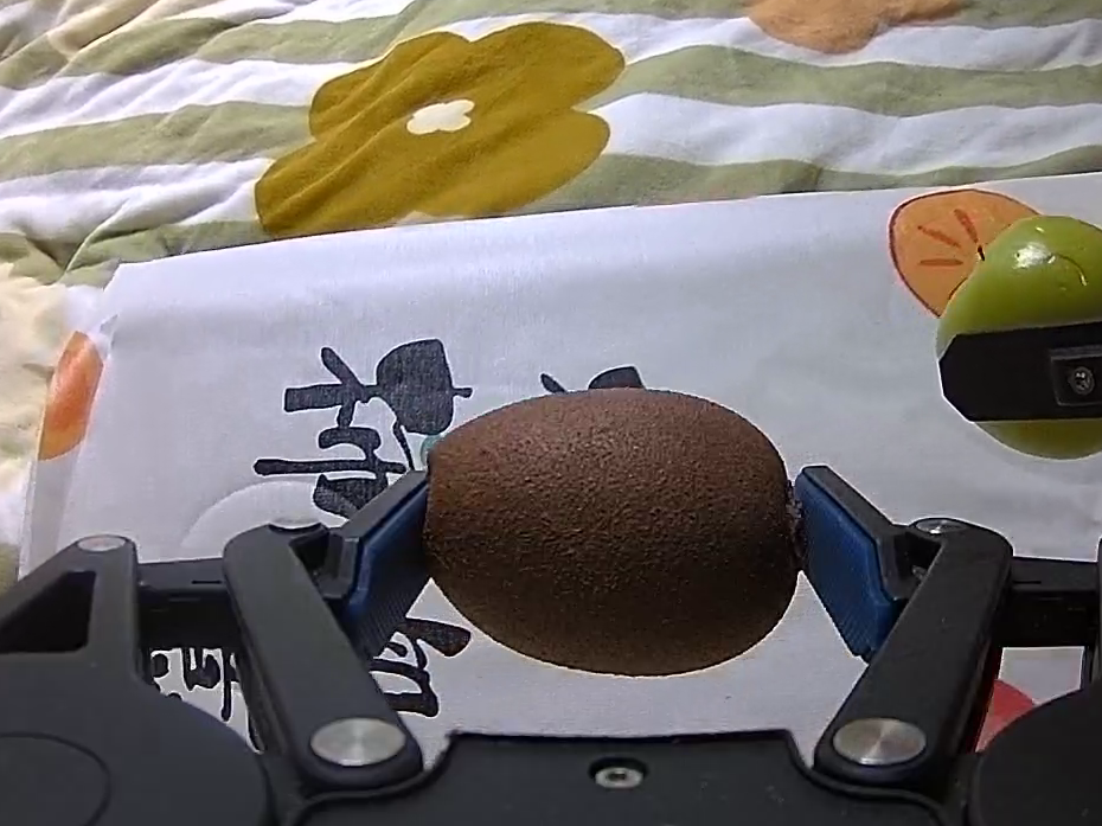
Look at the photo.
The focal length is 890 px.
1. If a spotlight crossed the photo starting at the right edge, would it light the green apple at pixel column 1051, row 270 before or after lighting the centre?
Before
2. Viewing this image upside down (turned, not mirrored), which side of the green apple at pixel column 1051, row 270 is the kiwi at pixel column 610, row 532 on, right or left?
Right
